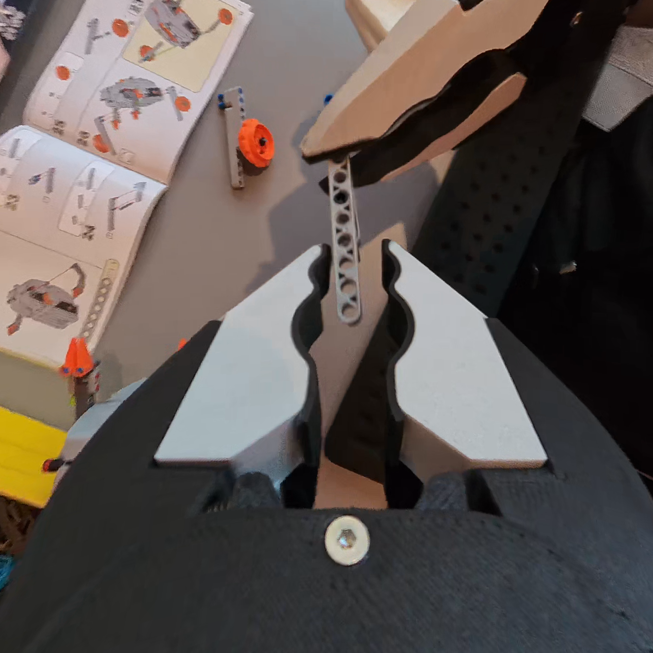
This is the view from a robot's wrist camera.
(1) What depth would a depth sensor at the camera report for the surface at (385,246) in mm? Roughly is fine.
Solution: around 127 mm
(2) What's the z-distance of the table near (212,244) from the camera in mm? Roughly is fine.
Solution: around 342 mm
(3) What's the range from the camera to the surface at (644,140) in mm? Roughly is fine.
Solution: around 275 mm
(4) What's the depth to the surface at (204,173) in mm? Roughly is fine.
Solution: around 334 mm
